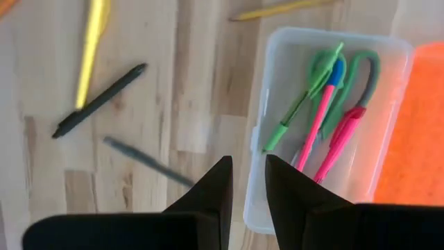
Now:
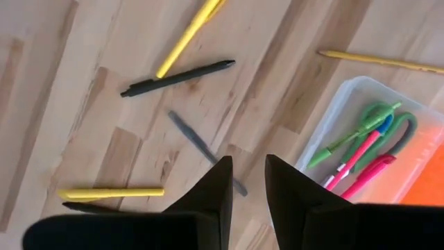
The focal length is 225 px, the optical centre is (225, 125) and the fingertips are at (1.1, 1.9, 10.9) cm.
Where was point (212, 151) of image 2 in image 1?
[163, 163]
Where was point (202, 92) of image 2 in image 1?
[128, 106]
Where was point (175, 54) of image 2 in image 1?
[84, 79]
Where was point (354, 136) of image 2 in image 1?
[305, 99]
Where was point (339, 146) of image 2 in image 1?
[294, 116]
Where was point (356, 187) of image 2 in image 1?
[332, 156]
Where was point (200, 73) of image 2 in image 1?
[119, 89]
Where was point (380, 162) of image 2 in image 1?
[348, 119]
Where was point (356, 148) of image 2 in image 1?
[316, 111]
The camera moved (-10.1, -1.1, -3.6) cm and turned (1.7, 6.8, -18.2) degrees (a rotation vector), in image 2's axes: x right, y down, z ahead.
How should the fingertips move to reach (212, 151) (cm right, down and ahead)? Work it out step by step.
Same point in image 1: (163, 163)
Lens distortion: small
With the camera's turn undone = (163, 163) rotated by (-1.7, -6.8, 18.2) degrees = (123, 145)
Disparity in x = 123 - 212 = -89 px
Pixels from centre = 123 - 225 = -102 px
Depth = (focal length * move right - pixels from centre * move ahead) / disparity = (225 * (-10.1) - (-102) * (-3.6)) / (-89) = (-2272.5 - 367.2) / (-89) = -2639.7 / (-89) = 29.7 cm
Right of the camera = (x - centre x) * depth / focal length = (212 - 225) * 29.7 / 225 = -1.7 cm
Down from the camera = (y - centre y) * depth / focal length = (151 - 125) * 29.7 / 225 = 3.4 cm
Offset = (right, down, depth) - fingertips = (-1.7, 3.4, 29.7) - (1.1, 1.9, 10.9) = (-2.8, 1.5, 18.8) cm
Between the fingers? no
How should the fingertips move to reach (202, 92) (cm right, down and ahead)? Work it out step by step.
Same point in image 1: (128, 106)
Lens distortion: small
With the camera's turn undone = (128, 106) rotated by (-1.7, -6.8, 18.2) degrees = (106, 76)
Disparity in x = 106 - 202 = -96 px
Pixels from centre = 106 - 225 = -119 px
Depth = (focal length * move right - pixels from centre * move ahead) / disparity = (225 * (-10.1) - (-119) * (-3.6)) / (-96) = (-2272.5 - 428.4) / (-96) = -2700.9 / (-96) = 28.1 cm
Right of the camera = (x - centre x) * depth / focal length = (202 - 225) * 28.1 / 225 = -2.9 cm
Down from the camera = (y - centre y) * depth / focal length = (92 - 125) * 28.1 / 225 = -4.1 cm
Offset = (right, down, depth) - fingertips = (-2.9, -4.1, 28.1) - (1.1, 1.9, 10.9) = (-4.0, -6.0, 17.2) cm
Between the fingers? no
